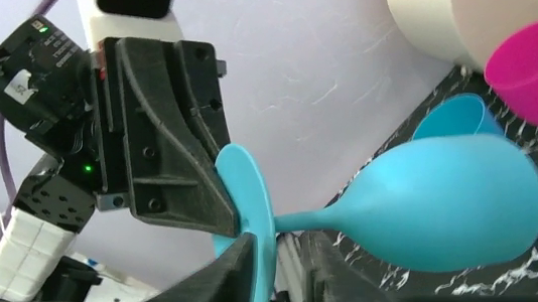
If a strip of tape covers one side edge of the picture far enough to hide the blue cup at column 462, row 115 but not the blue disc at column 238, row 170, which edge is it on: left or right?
Right.
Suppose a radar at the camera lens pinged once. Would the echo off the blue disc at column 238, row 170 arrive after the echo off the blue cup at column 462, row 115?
No.
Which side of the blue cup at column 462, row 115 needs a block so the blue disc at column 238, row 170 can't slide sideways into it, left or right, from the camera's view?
Left.
